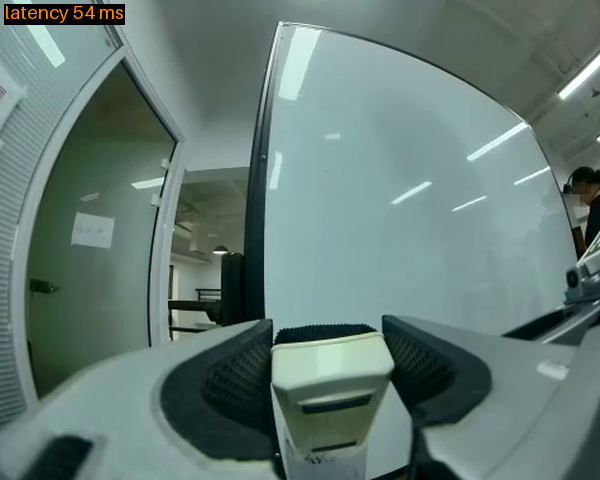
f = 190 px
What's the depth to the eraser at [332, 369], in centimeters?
6.4
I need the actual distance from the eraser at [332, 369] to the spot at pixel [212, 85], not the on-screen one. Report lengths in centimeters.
235.6
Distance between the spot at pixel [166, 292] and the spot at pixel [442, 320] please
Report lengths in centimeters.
169.3
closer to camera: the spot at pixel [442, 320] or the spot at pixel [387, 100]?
spot at pixel [442, 320]
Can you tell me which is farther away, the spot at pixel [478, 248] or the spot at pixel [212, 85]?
spot at pixel [212, 85]
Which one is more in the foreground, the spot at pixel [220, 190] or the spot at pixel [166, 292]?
spot at pixel [166, 292]
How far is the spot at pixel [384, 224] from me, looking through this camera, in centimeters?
21.5
